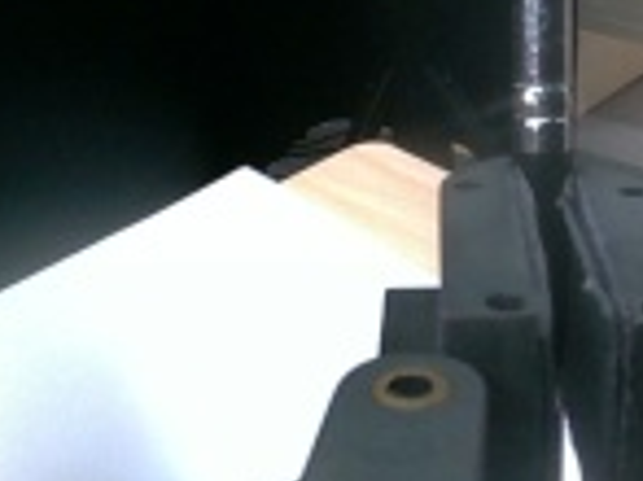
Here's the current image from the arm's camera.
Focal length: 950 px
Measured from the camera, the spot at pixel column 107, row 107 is 972 mm away.
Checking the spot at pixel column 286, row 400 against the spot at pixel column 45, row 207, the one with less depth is the spot at pixel column 286, row 400.
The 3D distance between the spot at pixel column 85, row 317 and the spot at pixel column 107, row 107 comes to 464 mm.
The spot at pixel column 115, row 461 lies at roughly 449 mm from the camera.
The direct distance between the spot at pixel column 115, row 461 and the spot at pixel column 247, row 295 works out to 119 mm.
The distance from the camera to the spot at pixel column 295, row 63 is 1082 mm.
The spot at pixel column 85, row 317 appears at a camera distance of 550 mm.
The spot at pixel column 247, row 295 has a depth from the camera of 531 mm.
